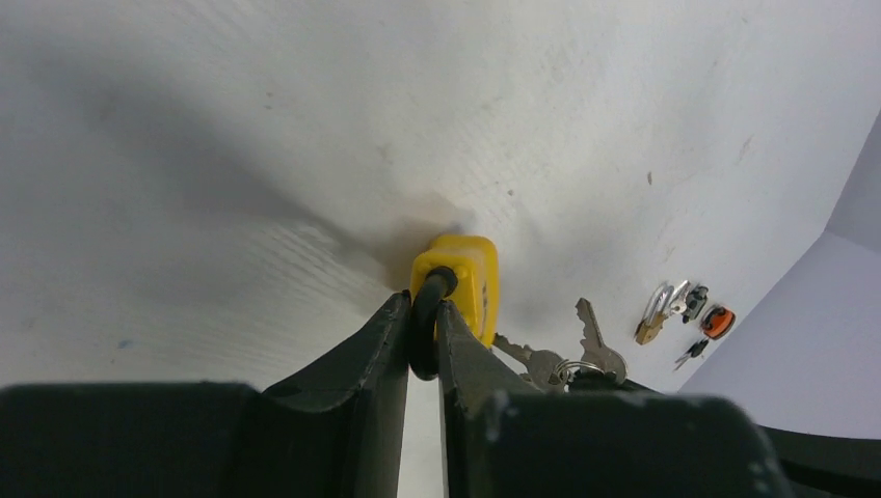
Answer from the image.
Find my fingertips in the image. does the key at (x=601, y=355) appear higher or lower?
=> lower
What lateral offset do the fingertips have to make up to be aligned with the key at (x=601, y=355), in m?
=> right by 0.075 m
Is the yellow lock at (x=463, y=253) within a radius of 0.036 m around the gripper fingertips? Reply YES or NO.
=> YES
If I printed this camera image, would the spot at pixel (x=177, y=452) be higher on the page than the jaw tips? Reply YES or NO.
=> NO
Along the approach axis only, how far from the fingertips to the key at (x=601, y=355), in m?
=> approximately 0.008 m
